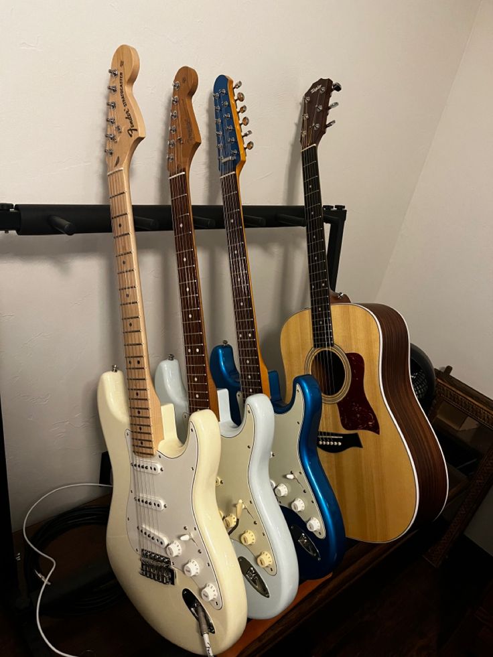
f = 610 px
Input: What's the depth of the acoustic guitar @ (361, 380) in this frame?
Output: 48.7 in
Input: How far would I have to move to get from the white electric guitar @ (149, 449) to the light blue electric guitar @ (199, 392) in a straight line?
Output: 5.8 in
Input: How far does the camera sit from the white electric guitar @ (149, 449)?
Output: 40.3 in
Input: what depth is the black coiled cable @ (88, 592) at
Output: 44.8 in
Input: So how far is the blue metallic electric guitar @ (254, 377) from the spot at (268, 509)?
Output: 9.8 in
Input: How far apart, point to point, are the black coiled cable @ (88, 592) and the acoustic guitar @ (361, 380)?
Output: 26.2 in
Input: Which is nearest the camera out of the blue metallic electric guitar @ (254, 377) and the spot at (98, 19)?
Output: the spot at (98, 19)
